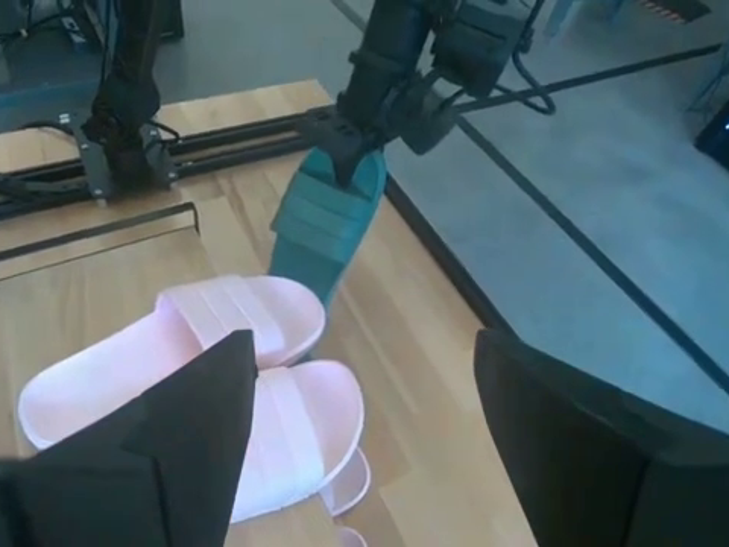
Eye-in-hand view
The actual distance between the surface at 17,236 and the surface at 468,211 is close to 173 cm.
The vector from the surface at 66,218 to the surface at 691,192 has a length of 271 cm.
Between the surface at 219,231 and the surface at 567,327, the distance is 146 cm.
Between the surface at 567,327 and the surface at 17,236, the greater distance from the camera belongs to the surface at 567,327.
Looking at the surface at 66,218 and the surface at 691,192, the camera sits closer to the surface at 66,218.
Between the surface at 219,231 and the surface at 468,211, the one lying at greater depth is the surface at 468,211.
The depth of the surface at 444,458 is 57 cm.
